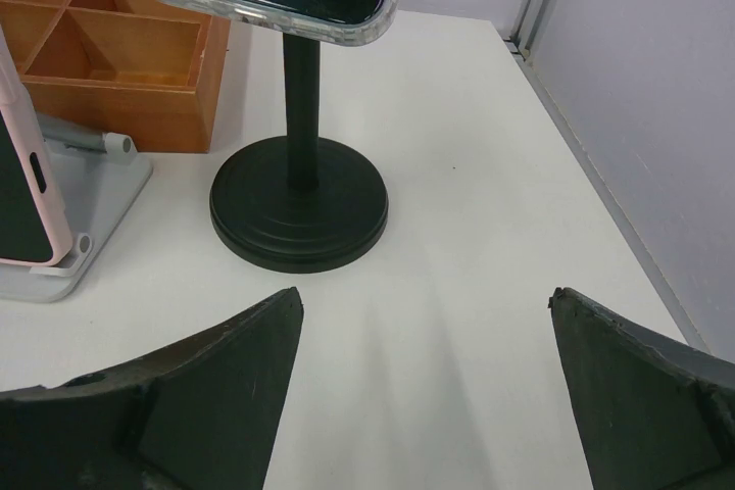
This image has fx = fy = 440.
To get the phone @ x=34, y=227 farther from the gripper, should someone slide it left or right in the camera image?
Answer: Left.
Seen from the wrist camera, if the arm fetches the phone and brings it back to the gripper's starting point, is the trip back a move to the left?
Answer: No.
